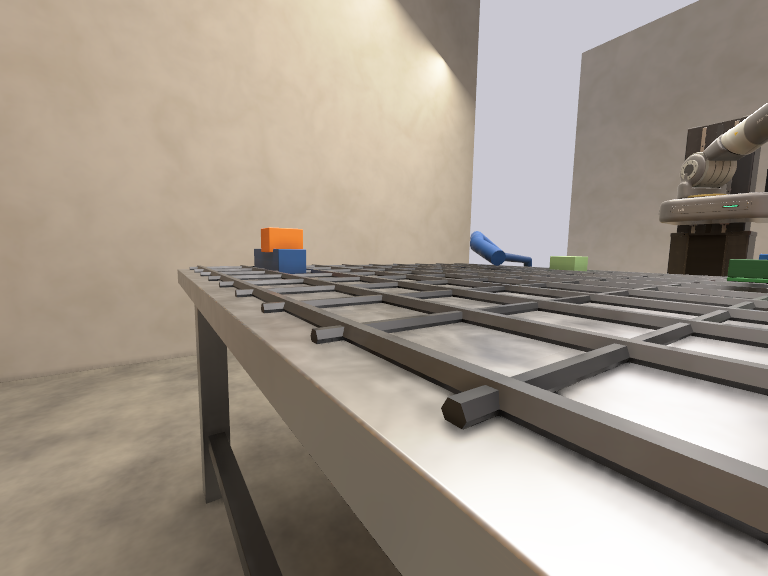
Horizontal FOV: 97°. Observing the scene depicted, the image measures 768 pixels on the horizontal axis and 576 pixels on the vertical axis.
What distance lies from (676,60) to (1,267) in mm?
7147

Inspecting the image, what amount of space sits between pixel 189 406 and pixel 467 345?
195.9 cm

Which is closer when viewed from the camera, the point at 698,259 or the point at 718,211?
the point at 718,211

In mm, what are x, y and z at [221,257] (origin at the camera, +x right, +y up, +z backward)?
(-1282, 241, -2662)

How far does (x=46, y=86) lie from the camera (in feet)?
6.657

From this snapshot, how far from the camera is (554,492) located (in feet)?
0.320

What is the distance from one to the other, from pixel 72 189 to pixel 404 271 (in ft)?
7.875

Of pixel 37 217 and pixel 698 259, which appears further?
pixel 37 217

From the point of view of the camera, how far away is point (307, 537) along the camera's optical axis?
0.978 m

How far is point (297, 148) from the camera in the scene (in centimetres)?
291.5

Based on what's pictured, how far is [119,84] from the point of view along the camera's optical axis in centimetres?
221.6

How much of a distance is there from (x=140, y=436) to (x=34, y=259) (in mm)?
1478

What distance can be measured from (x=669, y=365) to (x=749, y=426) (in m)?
0.065

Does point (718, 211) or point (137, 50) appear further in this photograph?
point (137, 50)

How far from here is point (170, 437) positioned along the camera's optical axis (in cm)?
148.2

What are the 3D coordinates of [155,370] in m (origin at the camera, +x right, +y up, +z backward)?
(-1.548, -0.559, -2.286)

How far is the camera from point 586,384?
0.587ft

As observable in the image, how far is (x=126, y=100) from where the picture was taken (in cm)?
224.4

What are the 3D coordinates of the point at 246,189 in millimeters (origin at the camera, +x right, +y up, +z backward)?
(-1107, 793, -2716)

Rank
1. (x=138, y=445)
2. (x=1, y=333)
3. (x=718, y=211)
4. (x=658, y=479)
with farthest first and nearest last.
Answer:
(x=1, y=333) > (x=138, y=445) > (x=718, y=211) > (x=658, y=479)

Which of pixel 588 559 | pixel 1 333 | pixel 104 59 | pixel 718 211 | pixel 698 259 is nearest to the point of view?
pixel 588 559

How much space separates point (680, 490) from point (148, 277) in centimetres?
291.1

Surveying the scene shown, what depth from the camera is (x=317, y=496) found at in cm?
114.1
